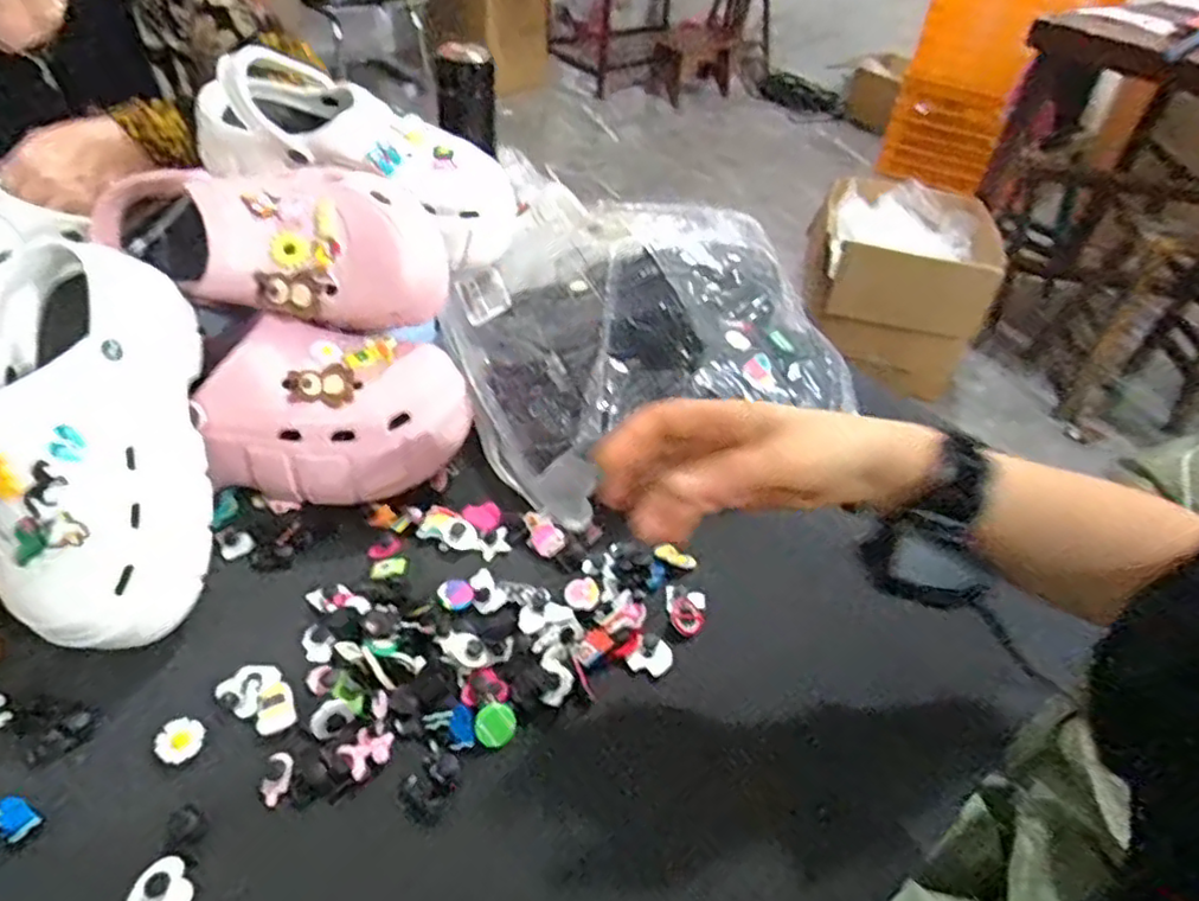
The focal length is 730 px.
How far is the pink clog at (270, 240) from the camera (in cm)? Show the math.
Opposite edges: (96, 201), (450, 272)
Physical size ≈ 26.0 cm
Apparent size = √((450 − 96)² + (272 − 201)²) = 361 px
Depth = focal length × physical size / apparent size = 730 × 26.0 / 361 = 52.6 cm
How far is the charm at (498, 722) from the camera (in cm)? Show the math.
Opposite edges: (495, 701), (495, 749)
Physical size ≈ 2.8 cm
Apparent size = 749 − 701 = 48 px
Depth = focal length × physical size / apparent size = 730 × 2.8 / 48 = 42.6 cm
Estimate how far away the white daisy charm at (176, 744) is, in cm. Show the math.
Opposite edges: (153, 741), (204, 741)
Physical size ≈ 2.9 cm
Apparent size = 204 − 153 = 51 px
Depth = focal length × physical size / apparent size = 730 × 2.9 / 51 = 41.5 cm
